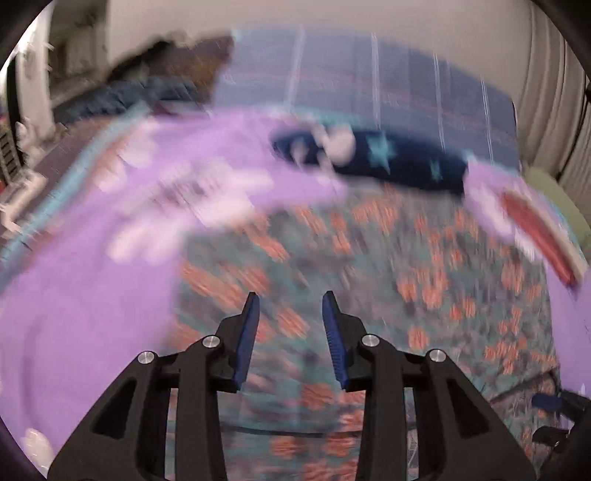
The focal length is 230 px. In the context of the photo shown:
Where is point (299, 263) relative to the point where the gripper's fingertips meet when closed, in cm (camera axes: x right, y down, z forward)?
(0.5, -1.6, 6.4)

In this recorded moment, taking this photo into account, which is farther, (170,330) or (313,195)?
(313,195)

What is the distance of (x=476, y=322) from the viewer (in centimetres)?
15.3

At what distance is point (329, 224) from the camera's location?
0.228 m

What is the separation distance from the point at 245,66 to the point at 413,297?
2.919 feet

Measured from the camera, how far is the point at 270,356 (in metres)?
0.136

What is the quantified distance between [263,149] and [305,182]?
18.2 centimetres

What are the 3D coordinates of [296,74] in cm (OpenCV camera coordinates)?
(1.1, -59.9, 66.0)

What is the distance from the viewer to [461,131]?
69.6 cm

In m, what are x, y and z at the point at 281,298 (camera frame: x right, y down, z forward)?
(-0.009, 0.043, 0.170)

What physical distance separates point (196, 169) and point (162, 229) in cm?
15.8

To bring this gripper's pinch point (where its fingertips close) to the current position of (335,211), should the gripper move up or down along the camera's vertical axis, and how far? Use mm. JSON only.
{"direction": "up", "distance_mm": 67}

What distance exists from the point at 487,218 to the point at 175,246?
1.467ft

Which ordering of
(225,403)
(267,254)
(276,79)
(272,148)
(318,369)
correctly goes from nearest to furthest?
(225,403) < (318,369) < (267,254) < (272,148) < (276,79)

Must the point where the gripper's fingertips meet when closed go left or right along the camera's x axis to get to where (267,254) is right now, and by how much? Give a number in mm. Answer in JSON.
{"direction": "left", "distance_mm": 22}

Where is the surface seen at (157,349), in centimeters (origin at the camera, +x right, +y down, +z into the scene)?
(-10.3, 8.1, 13.6)

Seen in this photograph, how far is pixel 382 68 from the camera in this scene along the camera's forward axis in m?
0.653

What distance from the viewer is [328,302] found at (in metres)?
0.111

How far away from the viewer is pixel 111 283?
0.187 meters

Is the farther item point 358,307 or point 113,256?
point 113,256

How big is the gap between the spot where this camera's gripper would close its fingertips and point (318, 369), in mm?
51

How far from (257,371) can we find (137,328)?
0.362ft

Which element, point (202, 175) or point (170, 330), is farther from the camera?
point (202, 175)

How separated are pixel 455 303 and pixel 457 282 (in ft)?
0.087

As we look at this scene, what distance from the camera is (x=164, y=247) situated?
220mm

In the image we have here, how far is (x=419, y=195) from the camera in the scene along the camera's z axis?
303 mm

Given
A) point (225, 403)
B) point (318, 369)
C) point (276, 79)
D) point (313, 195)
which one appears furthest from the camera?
point (276, 79)
